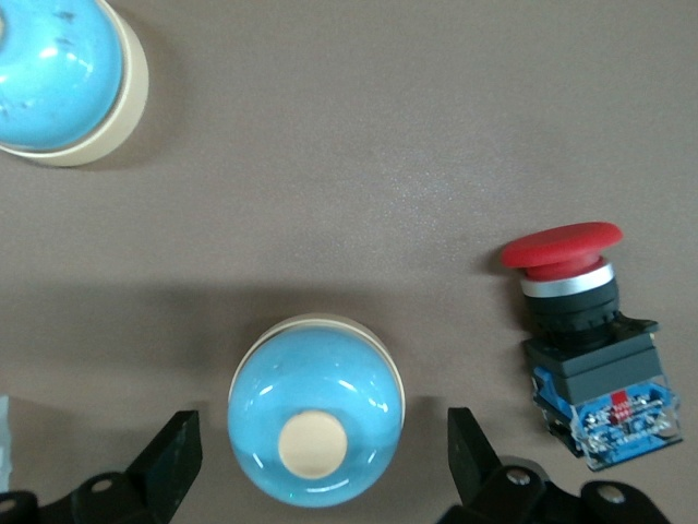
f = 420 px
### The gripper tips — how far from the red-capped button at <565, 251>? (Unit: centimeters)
10.6 centimeters

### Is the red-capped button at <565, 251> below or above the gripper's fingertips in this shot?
above

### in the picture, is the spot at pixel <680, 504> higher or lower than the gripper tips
lower

